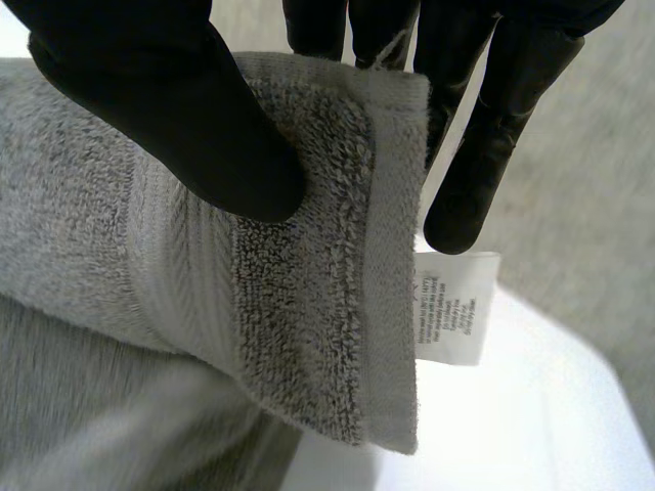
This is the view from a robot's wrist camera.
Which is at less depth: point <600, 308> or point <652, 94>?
Point <652, 94>.
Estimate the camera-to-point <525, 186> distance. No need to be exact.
Approximately 57 centimetres.
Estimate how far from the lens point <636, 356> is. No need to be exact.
Approximately 57 centimetres.
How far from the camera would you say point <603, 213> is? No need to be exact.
Approximately 54 centimetres.
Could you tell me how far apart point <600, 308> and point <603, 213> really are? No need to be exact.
Approximately 14 centimetres.
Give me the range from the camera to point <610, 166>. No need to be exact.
Approximately 52 centimetres.
